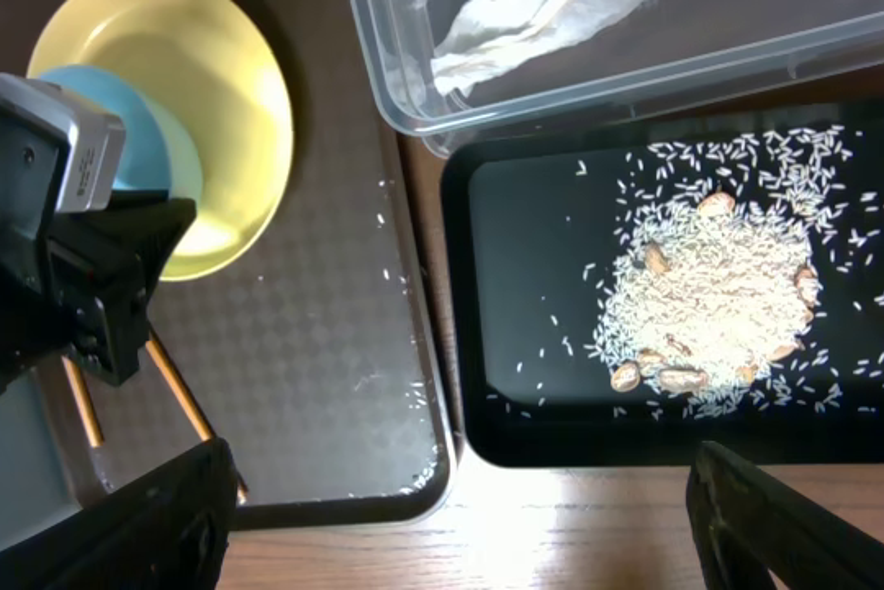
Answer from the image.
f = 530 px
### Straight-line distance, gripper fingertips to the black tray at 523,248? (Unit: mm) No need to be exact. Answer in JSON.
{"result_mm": 240}

